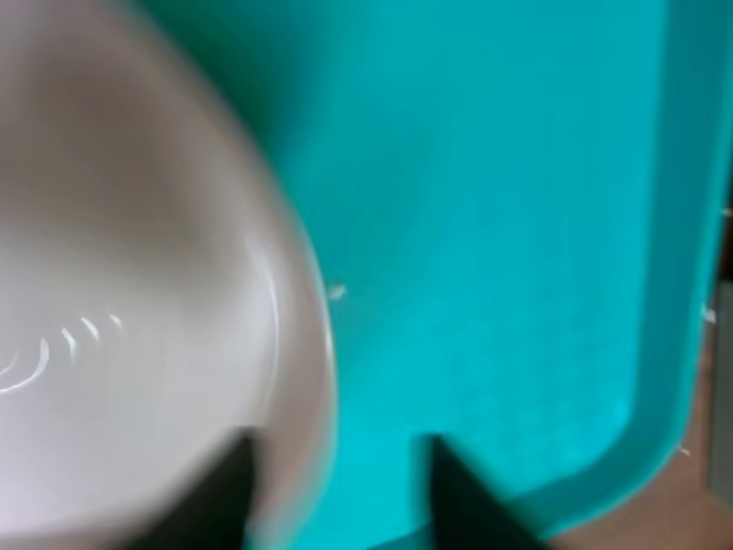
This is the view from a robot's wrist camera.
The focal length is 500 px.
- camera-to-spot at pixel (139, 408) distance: 15.3 cm
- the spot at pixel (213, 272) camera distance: 13.9 cm
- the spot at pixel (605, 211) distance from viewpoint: 16.4 cm
